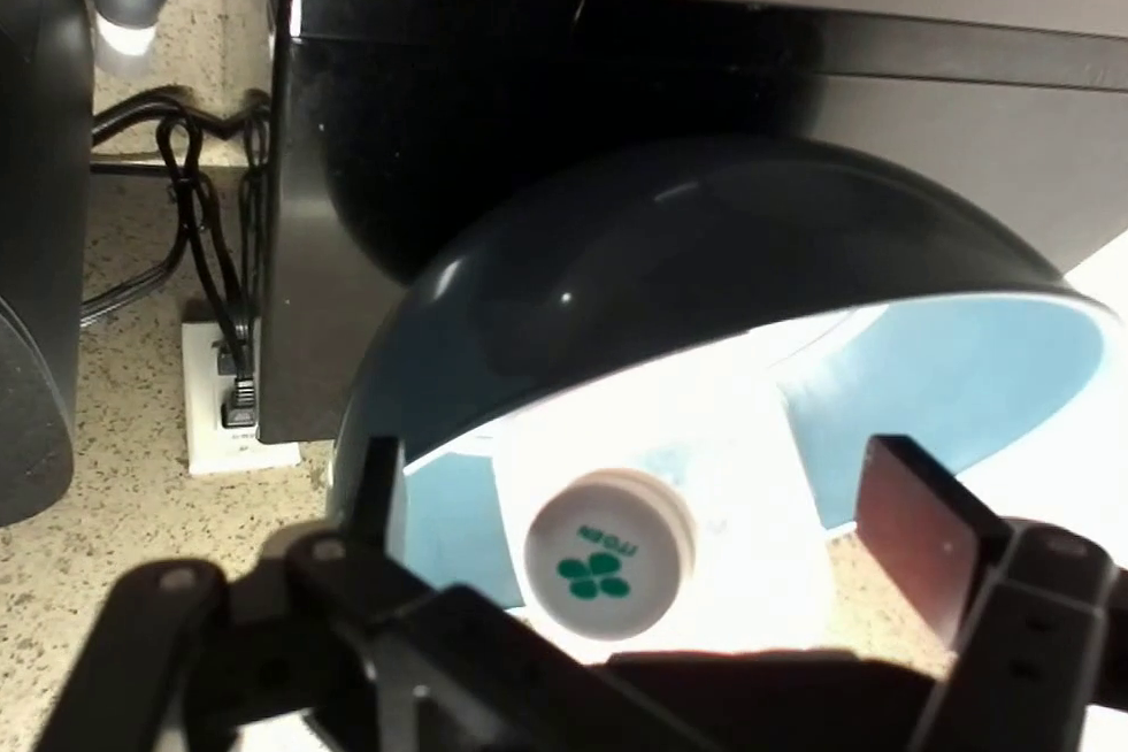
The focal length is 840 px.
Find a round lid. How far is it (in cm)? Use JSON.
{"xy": [609, 536], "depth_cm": 15.6}
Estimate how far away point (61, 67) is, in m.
0.446
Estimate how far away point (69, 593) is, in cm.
50.3
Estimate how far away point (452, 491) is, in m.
0.436
